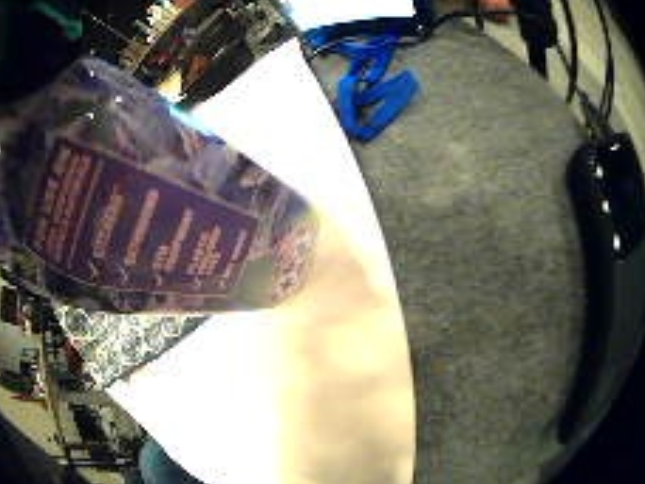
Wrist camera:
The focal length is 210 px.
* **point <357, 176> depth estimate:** 0.116 m
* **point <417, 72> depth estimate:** 0.111 m
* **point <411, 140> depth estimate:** 0.110 m
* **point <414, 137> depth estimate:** 0.110 m
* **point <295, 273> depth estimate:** 0.108 m
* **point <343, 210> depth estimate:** 0.118 m
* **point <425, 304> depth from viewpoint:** 0.096 m
